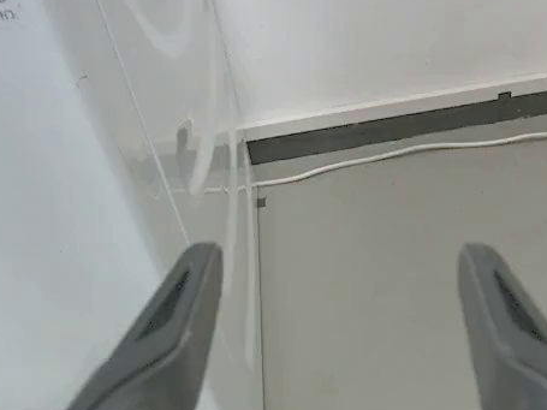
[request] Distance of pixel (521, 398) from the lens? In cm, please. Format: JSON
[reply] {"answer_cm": 8.0}
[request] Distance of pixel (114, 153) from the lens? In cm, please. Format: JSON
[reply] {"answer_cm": 27.9}
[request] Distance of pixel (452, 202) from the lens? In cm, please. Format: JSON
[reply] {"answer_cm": 77.7}
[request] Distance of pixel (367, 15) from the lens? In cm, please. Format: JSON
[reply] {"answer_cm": 78.9}
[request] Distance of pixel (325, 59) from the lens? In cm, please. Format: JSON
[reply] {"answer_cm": 82.9}
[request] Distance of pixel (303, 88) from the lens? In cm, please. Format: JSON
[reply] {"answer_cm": 85.8}
